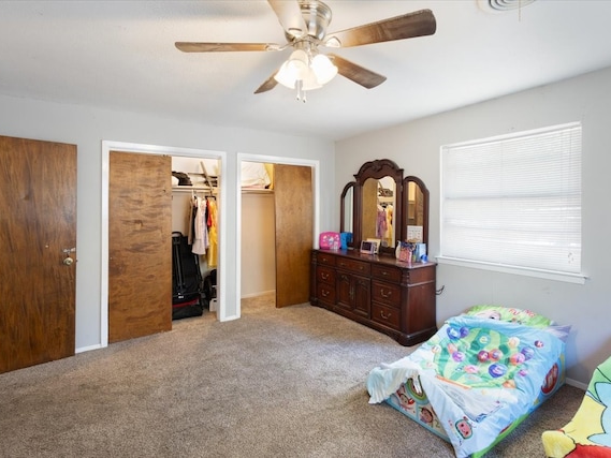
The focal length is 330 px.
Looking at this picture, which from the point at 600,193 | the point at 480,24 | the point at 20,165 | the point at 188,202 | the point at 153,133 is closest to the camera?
the point at 480,24

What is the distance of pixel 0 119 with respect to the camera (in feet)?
9.53

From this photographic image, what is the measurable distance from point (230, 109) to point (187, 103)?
42cm

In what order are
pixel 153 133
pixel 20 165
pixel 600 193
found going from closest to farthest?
1. pixel 600 193
2. pixel 20 165
3. pixel 153 133

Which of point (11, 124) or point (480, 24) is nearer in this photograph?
point (480, 24)

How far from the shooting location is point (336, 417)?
7.13 ft

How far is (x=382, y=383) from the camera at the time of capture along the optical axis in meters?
2.30

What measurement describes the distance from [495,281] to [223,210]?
10.0 feet

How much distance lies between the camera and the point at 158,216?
3.66 m

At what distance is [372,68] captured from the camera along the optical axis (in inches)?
94.1

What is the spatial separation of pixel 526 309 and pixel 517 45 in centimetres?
211

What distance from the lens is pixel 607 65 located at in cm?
231

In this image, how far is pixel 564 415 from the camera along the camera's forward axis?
2.18 metres

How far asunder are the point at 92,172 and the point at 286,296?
9.14 feet

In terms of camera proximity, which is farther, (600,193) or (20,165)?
(20,165)

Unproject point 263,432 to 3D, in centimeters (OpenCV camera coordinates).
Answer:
(-26, 128, 204)

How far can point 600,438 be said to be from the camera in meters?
1.41

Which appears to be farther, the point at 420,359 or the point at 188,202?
the point at 188,202

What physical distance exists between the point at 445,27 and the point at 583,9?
0.66 m

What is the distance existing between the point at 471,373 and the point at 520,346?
40 centimetres

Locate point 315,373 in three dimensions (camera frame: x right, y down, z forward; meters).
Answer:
(0.08, 1.23, 2.77)

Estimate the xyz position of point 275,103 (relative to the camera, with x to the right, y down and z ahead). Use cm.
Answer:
(-29, -121, 315)

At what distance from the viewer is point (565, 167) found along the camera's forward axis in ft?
8.62
